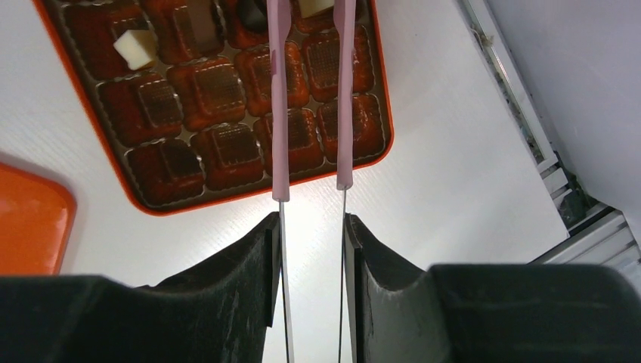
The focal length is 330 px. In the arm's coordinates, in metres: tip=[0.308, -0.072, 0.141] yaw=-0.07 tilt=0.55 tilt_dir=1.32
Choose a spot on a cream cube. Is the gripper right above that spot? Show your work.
Cream cube: pixel (134, 45)
Where the gripper would land: (306, 168)
Error right in the image: about -0.103 m
Error up in the image: about 0.080 m
Image right, in the arm's axes = (cos(yaw), sin(yaw)) = (cos(-0.07), sin(-0.07)) = (0.998, -0.070)
Image up, in the arm's axes = (-sin(yaw), cos(yaw)) = (0.070, 0.998)
Move = error right * image right + error up * image up = -0.103 * (0.998, -0.070) + 0.080 * (0.070, 0.998) = (-0.097, 0.087) m
Target = tip + move = (0.308, -0.072) + (-0.097, 0.087) = (0.211, 0.015) m
Length of the move = sqrt((-0.097)^2 + 0.087^2) = 0.130 m
Lined up (within 0.02 m)? 0.130 >= 0.02, so no
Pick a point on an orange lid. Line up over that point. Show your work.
Orange lid: pixel (36, 202)
Where the gripper would land: (306, 168)
Error right in the image: about -0.218 m
Error up in the image: about -0.035 m
Image right, in the arm's axes = (cos(yaw), sin(yaw)) = (cos(-0.07), sin(-0.07)) = (0.998, -0.070)
Image up, in the arm's axes = (-sin(yaw), cos(yaw)) = (0.070, 0.998)
Move = error right * image right + error up * image up = -0.218 * (0.998, -0.070) + (-0.035) * (0.070, 0.998) = (-0.220, -0.020) m
Target = tip + move = (0.308, -0.072) + (-0.220, -0.020) = (0.088, -0.092) m
Length of the move = sqrt((-0.220)^2 + (-0.020)^2) = 0.221 m
Lined up before moving (within 0.02 m)? 0.221 >= 0.02, so no
